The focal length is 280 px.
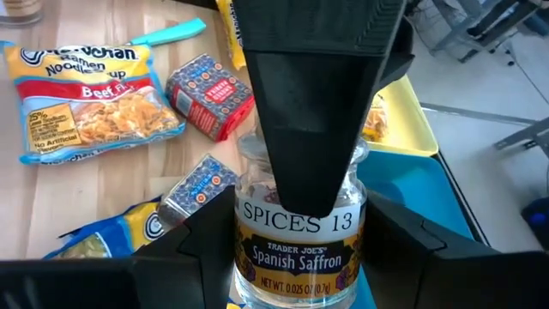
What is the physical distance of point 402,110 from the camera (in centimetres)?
45.6

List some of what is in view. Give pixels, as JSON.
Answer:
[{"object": "glass spice jar", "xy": [298, 232]}]

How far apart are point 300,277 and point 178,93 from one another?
262mm

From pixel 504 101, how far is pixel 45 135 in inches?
161.88

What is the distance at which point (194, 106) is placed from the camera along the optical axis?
29.4cm

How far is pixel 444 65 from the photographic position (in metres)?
2.958

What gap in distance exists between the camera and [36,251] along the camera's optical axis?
21.0 centimetres

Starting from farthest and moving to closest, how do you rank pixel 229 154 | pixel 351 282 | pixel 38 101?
pixel 229 154, pixel 38 101, pixel 351 282

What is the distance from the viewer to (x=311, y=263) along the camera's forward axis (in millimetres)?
73

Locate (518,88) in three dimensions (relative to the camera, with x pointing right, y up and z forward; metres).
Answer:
(3.125, 0.820, 3.533)

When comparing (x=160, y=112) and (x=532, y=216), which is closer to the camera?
(x=160, y=112)

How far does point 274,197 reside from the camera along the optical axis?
0.073m

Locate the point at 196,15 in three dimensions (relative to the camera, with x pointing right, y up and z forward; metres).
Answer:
(-0.115, 0.206, 0.416)

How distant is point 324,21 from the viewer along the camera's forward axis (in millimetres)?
53

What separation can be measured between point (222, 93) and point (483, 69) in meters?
4.155

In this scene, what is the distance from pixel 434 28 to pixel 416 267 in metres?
3.610

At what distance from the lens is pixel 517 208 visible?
7.311 feet

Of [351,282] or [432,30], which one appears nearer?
[351,282]
